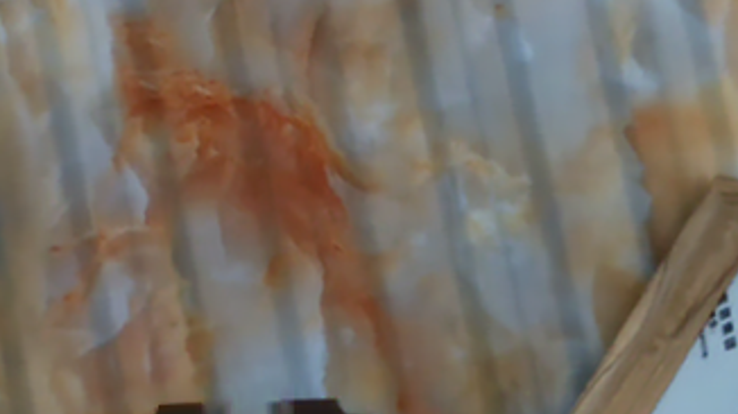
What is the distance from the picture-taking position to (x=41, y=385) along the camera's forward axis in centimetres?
43.9

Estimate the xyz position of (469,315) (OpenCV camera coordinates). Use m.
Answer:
(0.044, 0.047, 0.459)

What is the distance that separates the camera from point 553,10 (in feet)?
1.51

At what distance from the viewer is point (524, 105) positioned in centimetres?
46.0

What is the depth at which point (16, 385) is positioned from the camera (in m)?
0.44

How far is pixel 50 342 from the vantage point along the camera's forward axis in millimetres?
439

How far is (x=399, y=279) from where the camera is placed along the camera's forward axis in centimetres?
45.5

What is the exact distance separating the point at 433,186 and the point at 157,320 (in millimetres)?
135

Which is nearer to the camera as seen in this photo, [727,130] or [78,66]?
[78,66]

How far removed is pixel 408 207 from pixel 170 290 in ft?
0.36

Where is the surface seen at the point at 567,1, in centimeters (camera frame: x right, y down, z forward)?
(8.7, -9.1, 46.2)

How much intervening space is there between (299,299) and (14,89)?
157mm

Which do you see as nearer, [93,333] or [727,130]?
[93,333]

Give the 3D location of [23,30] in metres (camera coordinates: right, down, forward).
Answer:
(-0.152, -0.078, 0.437)

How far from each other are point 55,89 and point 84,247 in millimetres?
71

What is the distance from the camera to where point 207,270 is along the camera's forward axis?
446 millimetres

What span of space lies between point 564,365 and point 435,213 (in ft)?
0.28

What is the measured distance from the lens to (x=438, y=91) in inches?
17.96

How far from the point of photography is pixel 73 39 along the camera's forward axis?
43.9 cm

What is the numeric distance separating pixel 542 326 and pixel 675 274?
5.9 centimetres
